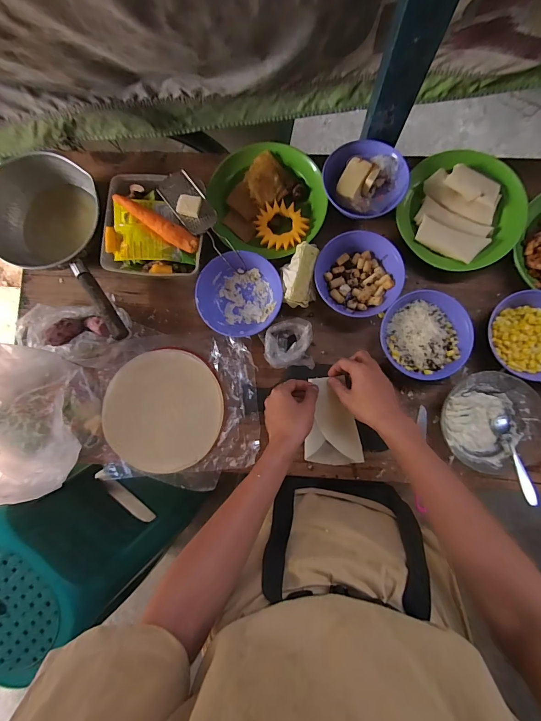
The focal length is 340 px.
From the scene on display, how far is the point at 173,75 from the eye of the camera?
2.607ft

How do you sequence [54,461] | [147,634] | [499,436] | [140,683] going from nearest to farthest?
[140,683] → [147,634] → [54,461] → [499,436]

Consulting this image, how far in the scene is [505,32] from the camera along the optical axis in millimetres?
781

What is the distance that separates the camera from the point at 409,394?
61.0 cm

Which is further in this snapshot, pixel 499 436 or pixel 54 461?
pixel 499 436

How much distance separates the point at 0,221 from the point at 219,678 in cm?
79.1

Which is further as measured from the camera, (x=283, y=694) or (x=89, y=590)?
(x=89, y=590)

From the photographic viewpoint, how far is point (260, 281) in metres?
0.64

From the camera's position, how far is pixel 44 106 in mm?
820

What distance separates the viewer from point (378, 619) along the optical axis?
291 millimetres

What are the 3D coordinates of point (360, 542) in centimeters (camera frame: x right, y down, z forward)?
(10.8, 22.0, 41.3)

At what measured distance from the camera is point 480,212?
62.8 cm

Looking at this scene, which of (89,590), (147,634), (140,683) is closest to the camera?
(140,683)

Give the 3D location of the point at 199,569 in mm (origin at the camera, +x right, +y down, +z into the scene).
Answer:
(-77, 228, 372)

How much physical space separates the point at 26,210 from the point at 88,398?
0.41 meters

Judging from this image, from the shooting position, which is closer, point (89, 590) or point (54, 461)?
point (54, 461)

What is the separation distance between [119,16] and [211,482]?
2.724 ft

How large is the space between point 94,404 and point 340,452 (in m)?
0.44

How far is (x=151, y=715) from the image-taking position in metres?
0.24

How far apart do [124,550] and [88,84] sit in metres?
1.09

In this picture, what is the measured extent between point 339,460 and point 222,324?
0.32 m

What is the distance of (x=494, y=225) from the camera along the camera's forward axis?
0.63 meters

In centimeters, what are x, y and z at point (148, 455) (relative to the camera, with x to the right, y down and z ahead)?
(-21.8, 17.0, 61.3)
